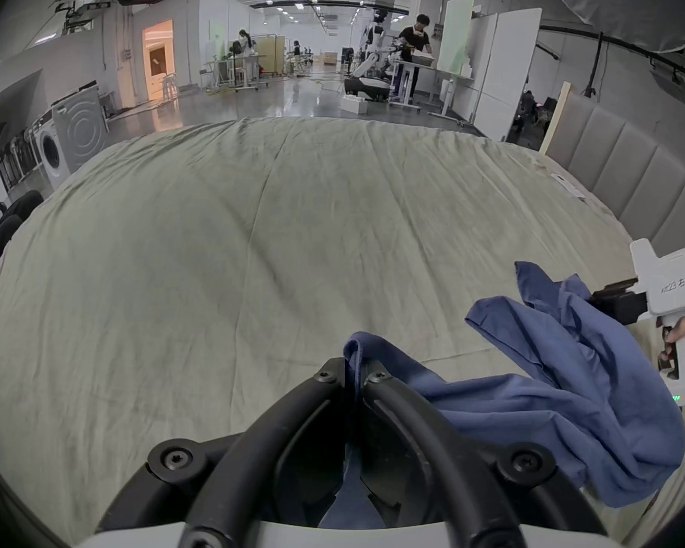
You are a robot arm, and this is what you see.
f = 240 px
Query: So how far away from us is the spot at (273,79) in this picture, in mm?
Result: Looks like 4562mm.
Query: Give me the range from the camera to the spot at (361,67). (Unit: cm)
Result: I'd say 278.5cm.
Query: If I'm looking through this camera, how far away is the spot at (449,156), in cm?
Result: Approximately 54.4cm.
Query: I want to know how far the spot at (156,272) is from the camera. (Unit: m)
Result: 0.245m, roughly.
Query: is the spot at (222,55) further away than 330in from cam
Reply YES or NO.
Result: NO
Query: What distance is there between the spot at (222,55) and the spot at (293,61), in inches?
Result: Somewhere around 73.4in.
